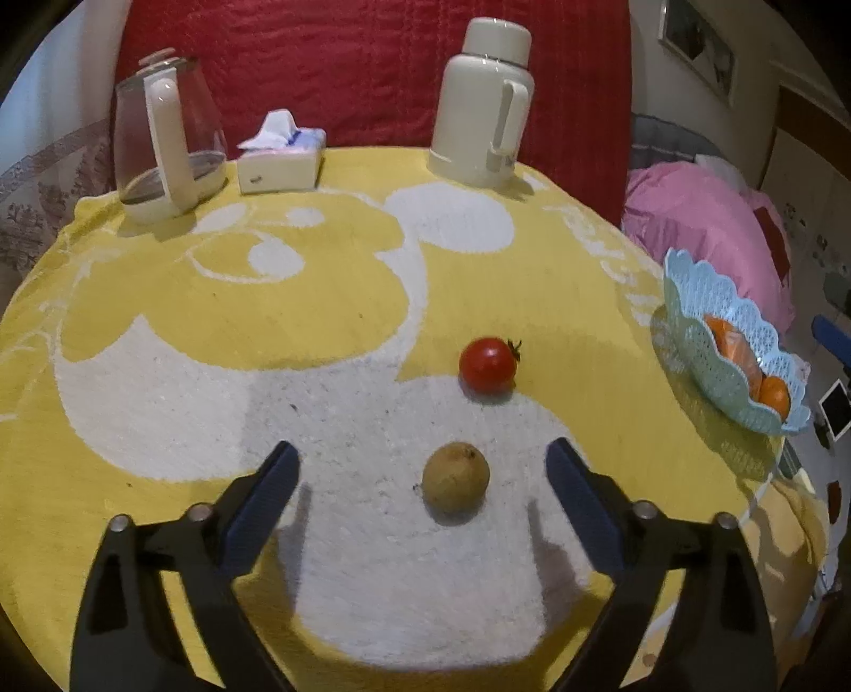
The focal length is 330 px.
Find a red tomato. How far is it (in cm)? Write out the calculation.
Position in the image: (489, 364)
Opposite edges: (487, 398), (490, 336)
Size in the image = sqrt((490 - 487)^2 + (398 - 336)^2) = 62 px
Real size ≈ 3.2 cm
Depth = focal length * real size / size in the image = 330 * 3.2 / 62 = 17.0 cm
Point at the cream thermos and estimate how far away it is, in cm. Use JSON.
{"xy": [483, 106], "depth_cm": 31.4}
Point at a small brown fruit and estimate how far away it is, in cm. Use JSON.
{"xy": [456, 476], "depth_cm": 11.7}
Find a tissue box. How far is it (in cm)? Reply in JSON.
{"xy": [282, 159], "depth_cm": 29.4}
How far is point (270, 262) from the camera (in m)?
0.225
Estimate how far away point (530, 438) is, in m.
0.158
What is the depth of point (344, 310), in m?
0.203
